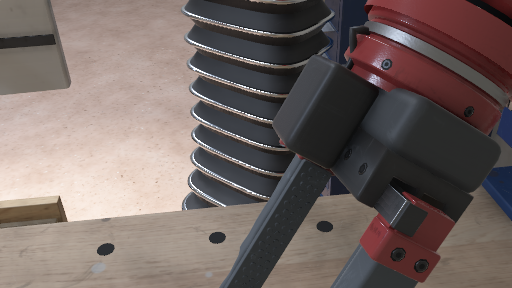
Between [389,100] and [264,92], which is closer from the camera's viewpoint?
[389,100]

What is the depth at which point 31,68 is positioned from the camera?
1.133 m

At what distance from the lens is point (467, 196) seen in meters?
0.165

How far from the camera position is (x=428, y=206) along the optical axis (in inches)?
6.01

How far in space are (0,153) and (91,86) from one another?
757 mm

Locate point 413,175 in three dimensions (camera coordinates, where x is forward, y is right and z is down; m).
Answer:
(0.159, 0.052, 0.010)

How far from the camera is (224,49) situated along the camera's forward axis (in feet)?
3.428

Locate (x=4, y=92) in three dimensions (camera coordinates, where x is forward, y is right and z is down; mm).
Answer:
(1153, -600, -123)

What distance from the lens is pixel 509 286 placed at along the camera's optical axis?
1.516ft

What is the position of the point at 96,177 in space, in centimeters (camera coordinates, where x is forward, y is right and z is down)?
(213.4, -70.4, 14.8)

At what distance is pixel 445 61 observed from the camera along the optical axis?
16.2cm

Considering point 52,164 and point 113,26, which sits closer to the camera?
point 52,164

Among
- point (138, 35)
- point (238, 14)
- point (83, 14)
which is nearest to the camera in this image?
point (238, 14)

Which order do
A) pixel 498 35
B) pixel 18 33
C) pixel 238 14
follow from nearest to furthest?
pixel 498 35
pixel 238 14
pixel 18 33

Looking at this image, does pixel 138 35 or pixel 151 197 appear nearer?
pixel 151 197

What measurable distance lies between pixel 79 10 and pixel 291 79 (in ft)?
12.354

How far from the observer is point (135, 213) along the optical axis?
1920 millimetres

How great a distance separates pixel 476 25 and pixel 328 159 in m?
0.067

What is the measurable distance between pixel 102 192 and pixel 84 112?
77.2 cm

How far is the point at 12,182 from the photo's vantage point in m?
2.121

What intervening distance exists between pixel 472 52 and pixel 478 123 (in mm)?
26

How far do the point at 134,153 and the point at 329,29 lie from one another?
1.357 metres

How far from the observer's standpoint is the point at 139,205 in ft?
6.435
